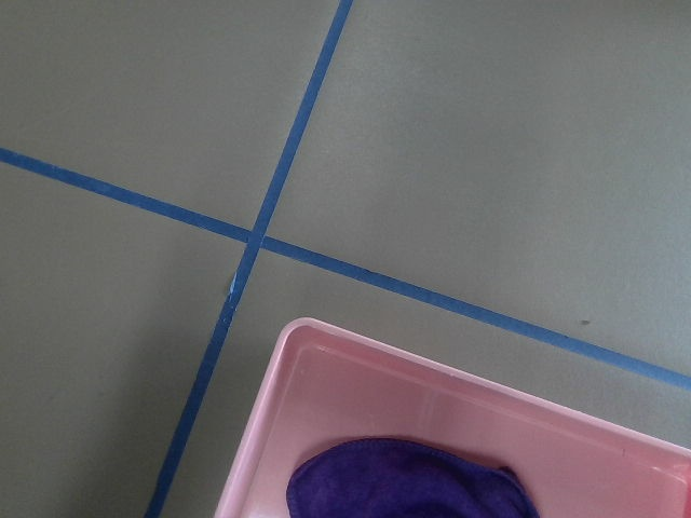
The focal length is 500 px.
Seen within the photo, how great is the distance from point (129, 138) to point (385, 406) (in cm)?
28.2

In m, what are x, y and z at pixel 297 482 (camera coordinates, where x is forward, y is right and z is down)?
(0.345, -0.034, 0.156)

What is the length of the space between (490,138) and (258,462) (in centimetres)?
30.6

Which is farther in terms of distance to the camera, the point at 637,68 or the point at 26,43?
the point at 637,68

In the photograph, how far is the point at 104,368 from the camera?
35.5cm

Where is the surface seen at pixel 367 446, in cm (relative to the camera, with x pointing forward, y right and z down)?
(35.2, 1.5, 13.3)

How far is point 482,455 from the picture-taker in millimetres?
360

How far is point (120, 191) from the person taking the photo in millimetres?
379

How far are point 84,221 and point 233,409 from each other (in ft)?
0.59

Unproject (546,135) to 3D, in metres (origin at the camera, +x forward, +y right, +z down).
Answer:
(0.414, 0.166, -0.101)

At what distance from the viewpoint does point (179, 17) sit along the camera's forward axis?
41.0cm

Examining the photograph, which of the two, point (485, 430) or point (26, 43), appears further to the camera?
point (26, 43)

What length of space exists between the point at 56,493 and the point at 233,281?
185 mm

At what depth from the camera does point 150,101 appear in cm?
39.4

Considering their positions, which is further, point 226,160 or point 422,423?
point 226,160

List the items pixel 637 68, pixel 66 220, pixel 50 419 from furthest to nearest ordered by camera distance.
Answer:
1. pixel 637 68
2. pixel 66 220
3. pixel 50 419

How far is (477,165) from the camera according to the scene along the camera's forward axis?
404 millimetres

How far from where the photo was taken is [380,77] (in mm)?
412

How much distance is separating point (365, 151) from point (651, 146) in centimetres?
24.3

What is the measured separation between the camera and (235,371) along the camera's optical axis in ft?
1.18

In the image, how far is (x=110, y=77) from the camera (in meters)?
0.40

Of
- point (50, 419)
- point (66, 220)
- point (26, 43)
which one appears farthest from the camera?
point (26, 43)

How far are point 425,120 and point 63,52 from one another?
0.970 ft
